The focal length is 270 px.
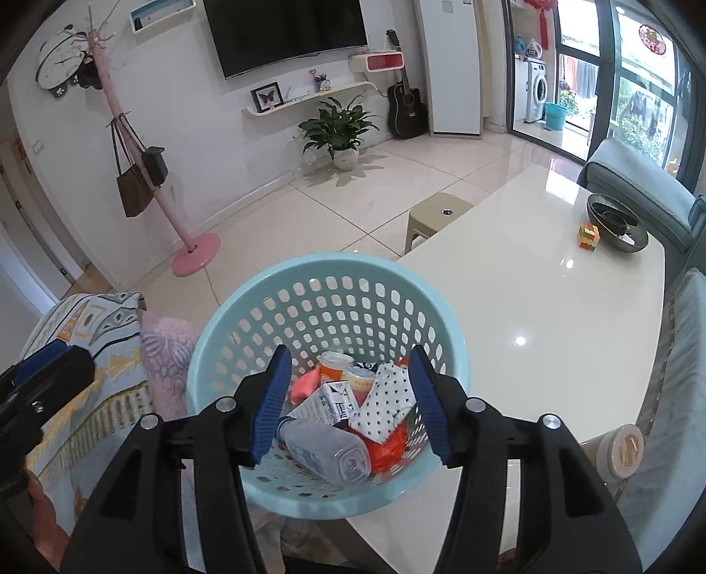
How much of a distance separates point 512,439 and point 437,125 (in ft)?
8.363

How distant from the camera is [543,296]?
48.9cm

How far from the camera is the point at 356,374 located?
348 millimetres

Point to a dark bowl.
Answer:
[617, 222]

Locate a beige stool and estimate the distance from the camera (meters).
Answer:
(438, 215), 0.930 meters

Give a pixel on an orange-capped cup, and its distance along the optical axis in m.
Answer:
(332,366), 0.383 m

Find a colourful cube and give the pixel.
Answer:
[588,236]

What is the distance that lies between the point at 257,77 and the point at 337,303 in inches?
67.35

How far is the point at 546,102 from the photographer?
218.1 cm

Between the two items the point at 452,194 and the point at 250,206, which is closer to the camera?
the point at 452,194

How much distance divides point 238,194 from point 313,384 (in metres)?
1.680

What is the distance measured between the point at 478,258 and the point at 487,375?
0.957 ft

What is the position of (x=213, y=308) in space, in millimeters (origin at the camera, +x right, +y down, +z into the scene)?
(-665, 102, 1184)

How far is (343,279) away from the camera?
32.1 centimetres

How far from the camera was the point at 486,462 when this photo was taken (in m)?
0.052

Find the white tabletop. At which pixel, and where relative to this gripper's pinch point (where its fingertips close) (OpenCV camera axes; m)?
(552, 310), offset (0.425, 0.012, 0.334)

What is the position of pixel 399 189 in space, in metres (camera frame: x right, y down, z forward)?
(0.290, -0.600, 1.574)

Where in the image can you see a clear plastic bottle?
(326, 451)

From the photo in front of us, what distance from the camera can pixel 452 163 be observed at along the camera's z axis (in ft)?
5.709

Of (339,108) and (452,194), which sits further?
(339,108)

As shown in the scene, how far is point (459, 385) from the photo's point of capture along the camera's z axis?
0.086 metres

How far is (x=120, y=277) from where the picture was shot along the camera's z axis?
1.373 meters

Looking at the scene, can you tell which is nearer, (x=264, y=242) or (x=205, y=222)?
(x=264, y=242)
